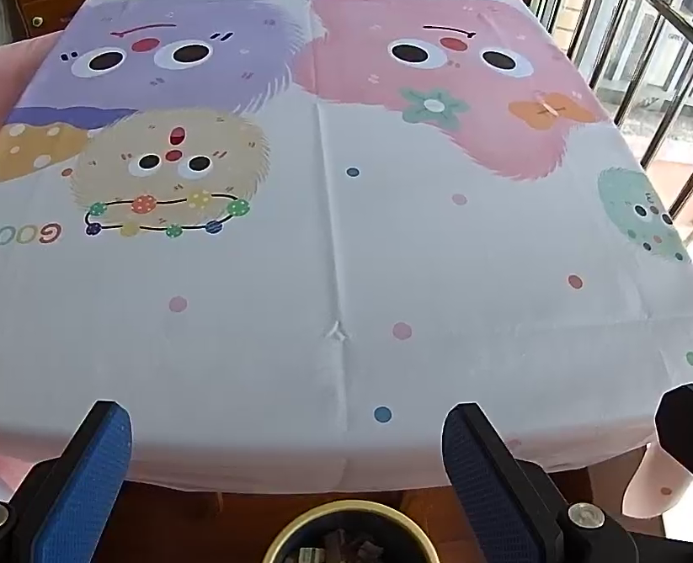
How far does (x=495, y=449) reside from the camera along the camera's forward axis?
0.100 metres

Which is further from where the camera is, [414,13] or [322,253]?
[414,13]

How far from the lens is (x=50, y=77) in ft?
1.666

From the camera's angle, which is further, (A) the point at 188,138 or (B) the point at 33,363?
(A) the point at 188,138

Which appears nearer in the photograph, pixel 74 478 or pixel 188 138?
pixel 74 478

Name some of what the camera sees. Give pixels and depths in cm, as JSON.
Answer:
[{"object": "table", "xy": [323, 244], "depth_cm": 38.9}]

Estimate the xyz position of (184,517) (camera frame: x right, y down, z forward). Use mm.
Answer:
(-293, 449, 874)

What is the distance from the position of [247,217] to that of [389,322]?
0.139 meters

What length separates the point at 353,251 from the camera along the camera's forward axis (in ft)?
1.271

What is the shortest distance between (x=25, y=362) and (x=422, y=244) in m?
0.304

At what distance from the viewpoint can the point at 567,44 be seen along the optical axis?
3.745 ft

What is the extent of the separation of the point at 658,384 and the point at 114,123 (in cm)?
53.4

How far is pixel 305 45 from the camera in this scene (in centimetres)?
55.9

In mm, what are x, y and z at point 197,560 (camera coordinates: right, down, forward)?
(-259, 515, 830)

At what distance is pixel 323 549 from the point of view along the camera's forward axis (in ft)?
2.431

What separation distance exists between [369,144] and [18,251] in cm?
31.8

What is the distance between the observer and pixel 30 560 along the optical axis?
0.202ft

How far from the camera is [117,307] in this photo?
13.41 inches
